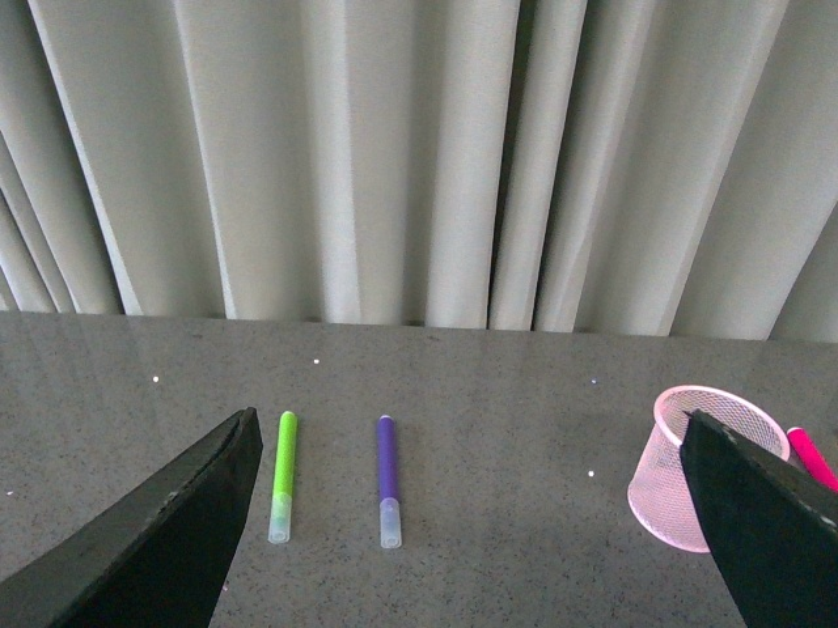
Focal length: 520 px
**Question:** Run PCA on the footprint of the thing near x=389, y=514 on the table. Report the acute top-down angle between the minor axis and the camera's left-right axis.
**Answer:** 7 deg

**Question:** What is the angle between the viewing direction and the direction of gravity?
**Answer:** 60 deg

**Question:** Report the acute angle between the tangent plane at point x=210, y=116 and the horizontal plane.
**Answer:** 87 deg

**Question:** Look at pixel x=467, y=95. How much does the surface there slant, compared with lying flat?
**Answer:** 86 deg

